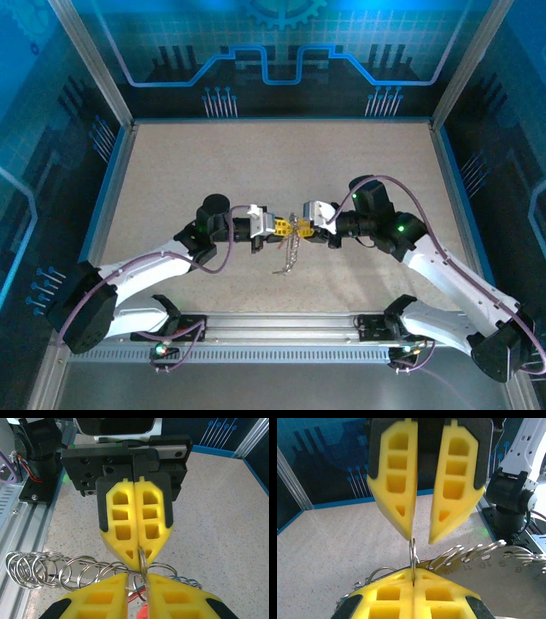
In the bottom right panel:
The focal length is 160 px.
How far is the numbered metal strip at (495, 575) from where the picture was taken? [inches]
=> Its depth is about 3.8 in.
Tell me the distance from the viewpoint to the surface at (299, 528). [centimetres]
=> Approximately 60.4 cm.
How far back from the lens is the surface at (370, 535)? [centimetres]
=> The depth is 49.4 cm.
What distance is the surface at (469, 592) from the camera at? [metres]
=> The camera is 0.066 m from the surface at (469, 592).
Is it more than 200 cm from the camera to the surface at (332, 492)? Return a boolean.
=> false
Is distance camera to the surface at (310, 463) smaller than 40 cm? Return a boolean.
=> false
